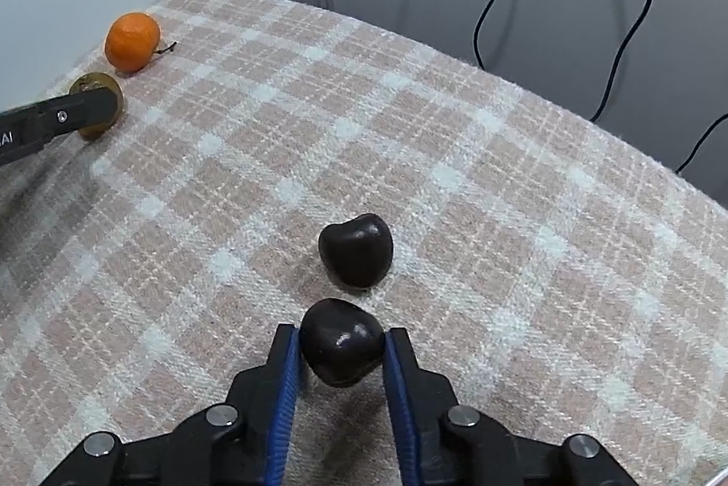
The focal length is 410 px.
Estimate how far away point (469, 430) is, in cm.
7.3
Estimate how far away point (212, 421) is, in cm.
7.5
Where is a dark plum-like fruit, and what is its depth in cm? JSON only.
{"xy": [341, 351], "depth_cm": 11.2}
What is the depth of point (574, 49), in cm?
29.9
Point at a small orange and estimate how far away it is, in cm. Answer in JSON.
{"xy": [131, 42], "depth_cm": 19.6}
